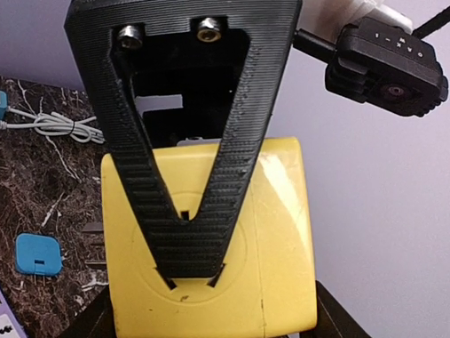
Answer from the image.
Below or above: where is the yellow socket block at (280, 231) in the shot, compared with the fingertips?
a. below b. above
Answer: b.
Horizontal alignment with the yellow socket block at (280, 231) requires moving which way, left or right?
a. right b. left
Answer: a.
